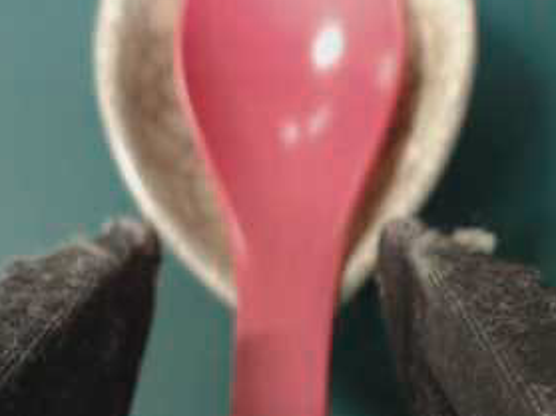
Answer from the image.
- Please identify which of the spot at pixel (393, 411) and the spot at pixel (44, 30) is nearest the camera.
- Should be the spot at pixel (393, 411).
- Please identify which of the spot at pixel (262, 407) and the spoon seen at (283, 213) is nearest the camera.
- Should be the spot at pixel (262, 407).
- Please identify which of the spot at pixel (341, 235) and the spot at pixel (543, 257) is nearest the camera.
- Should be the spot at pixel (341, 235).
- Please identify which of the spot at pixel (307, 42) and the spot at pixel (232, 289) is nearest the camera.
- Should be the spot at pixel (232, 289).
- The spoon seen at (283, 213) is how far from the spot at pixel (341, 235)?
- Close to 1.0 cm.
